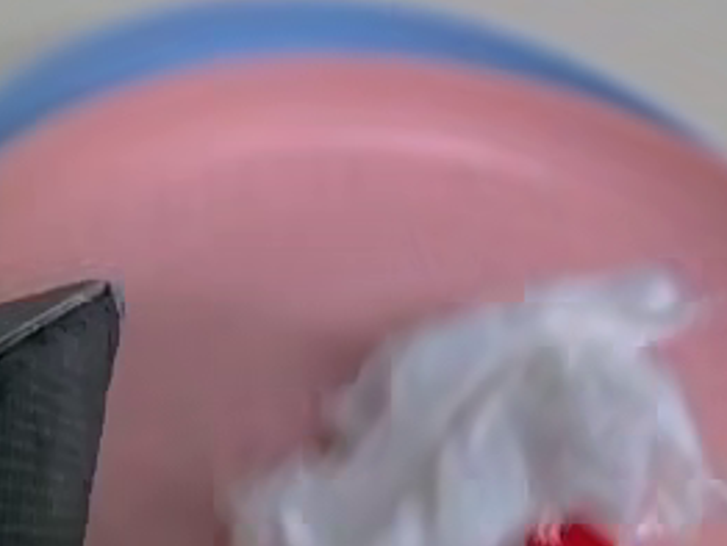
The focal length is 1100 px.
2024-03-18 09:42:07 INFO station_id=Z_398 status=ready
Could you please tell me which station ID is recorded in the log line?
The station ID recorded in the log line is Z_398.
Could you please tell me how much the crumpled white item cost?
Sorry, the photo can't tell me that.
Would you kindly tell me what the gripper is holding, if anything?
Nothing that can be seen.
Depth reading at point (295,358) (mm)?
200
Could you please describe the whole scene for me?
A pink, round-edged plate or dish fills most of the view, with a blue rim showing behind it and a pale surface beyond. A crumpled white item, perhaps cloth or plastic, lies on the pink surface at the lower right, with a bit of bright red at the bottom edge. A dark gripper finger comes in from the left, and the picture is rather blurry.
